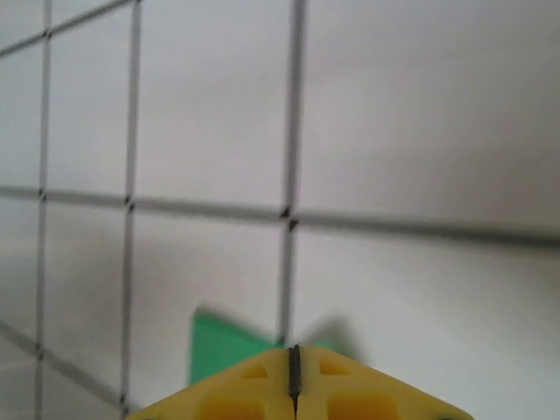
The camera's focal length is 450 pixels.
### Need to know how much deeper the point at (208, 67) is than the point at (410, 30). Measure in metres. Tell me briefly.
Looks like 0.055m.

